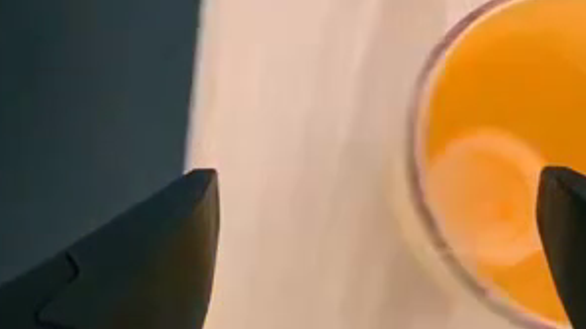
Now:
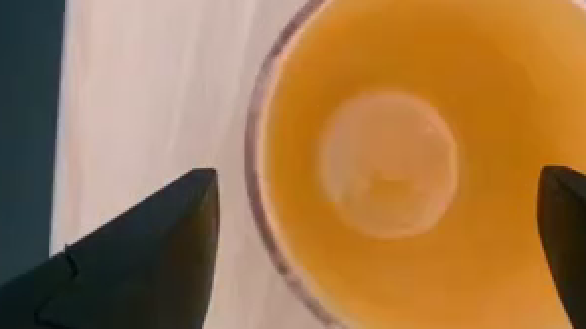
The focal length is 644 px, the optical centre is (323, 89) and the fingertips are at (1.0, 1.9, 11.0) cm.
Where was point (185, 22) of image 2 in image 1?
[301, 71]
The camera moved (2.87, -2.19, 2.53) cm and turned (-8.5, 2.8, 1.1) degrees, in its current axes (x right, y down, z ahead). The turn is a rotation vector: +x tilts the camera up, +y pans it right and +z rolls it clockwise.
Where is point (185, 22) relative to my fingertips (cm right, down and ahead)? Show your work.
Match in image 1: (301, 71)
Lens distortion: small
With the camera's turn undone = (301, 71) rotated by (8.5, -2.8, -1.1) degrees = (267, -25)
Parallax in x = 267 - 185 = 82 px
Pixels from centre = 267 - 323 = -56 px
Depth = (focal length * move right - pixels from centre * move ahead) / parallax = (644 * 2.87 - (-56) * 2.53) / 82 = (1848.28 - (-141.68)) / 82 = 1989.96 / 82 = 24.3 cm
Right of the camera = (x - centre x) * depth / focal length = (185 - 323) * 24.3 / 644 = -5.2 cm
Down from the camera = (y - centre y) * depth / focal length = (22 - 89) * 24.3 / 644 = -2.5 cm
Offset = (right, down, depth) - fingertips = (-5.2, -2.5, 24.3) - (1.0, 1.9, 11.0) = (-6.2, -4.4, 13.3) cm
Between the fingers? no
